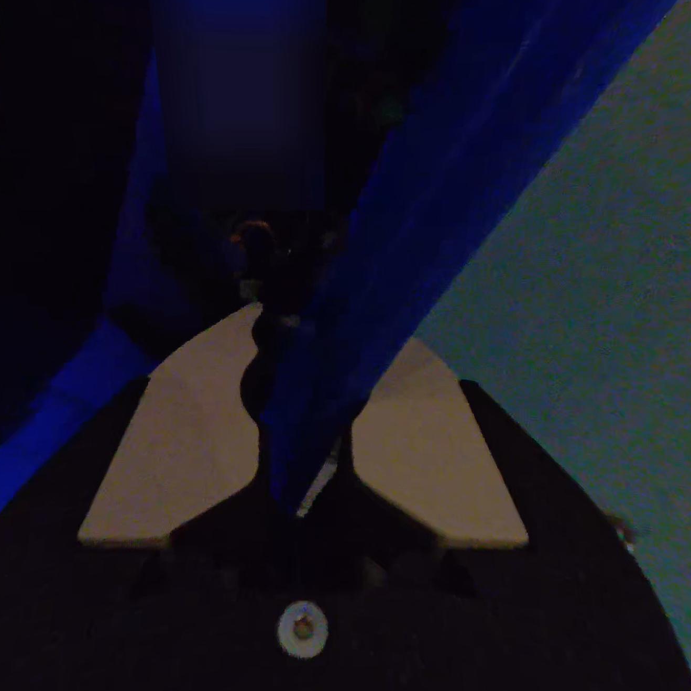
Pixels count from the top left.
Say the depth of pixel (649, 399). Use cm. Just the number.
15.5

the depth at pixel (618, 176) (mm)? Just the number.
148

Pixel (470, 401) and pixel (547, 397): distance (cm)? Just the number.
9.1

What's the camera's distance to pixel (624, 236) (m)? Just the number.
0.150

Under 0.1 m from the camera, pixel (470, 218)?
yes

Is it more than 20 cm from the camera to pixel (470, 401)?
no

